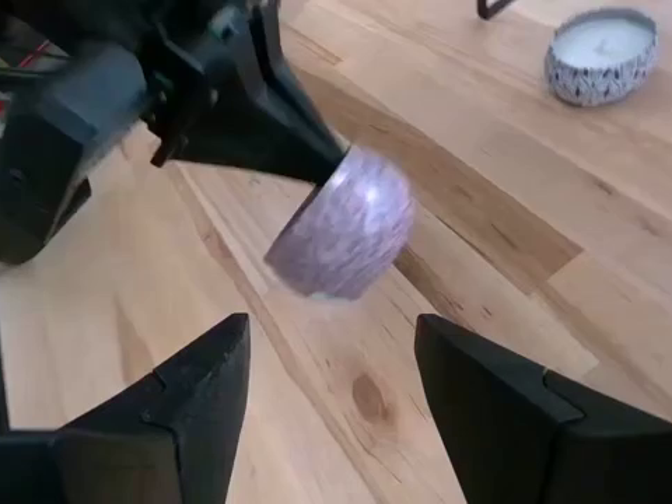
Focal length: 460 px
Q: I need the distance from the fingertips to the small white candle. (in millimeters) Digits only.
A: 306
